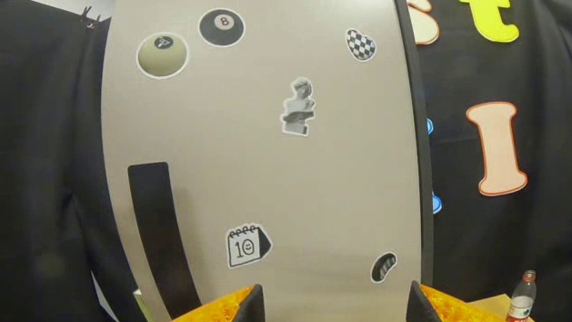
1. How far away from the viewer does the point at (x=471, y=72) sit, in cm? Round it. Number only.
65
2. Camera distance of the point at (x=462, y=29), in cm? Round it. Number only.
65
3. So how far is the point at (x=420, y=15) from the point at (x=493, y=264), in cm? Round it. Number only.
84
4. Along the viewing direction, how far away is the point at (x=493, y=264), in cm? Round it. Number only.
64
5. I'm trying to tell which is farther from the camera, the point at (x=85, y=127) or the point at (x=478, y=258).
point at (x=85, y=127)
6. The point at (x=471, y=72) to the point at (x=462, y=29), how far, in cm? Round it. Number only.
15
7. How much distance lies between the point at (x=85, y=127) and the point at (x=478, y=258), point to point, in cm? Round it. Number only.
136
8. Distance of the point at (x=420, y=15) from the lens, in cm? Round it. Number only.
67
